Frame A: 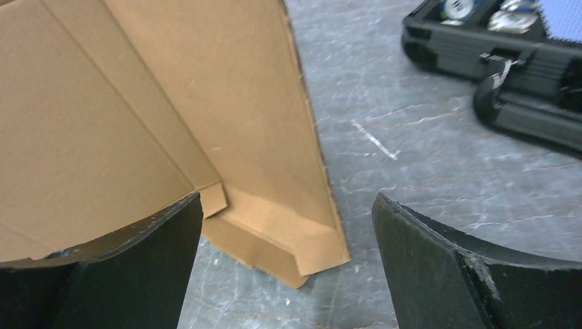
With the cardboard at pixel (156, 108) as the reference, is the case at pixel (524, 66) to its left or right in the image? Right.
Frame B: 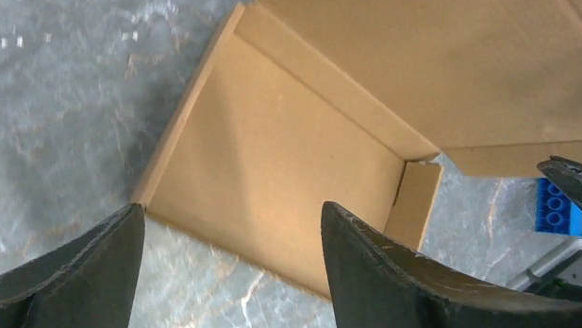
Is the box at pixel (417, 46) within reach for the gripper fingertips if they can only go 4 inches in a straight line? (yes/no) No.
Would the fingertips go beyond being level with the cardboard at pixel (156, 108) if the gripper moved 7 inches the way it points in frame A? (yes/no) Yes.
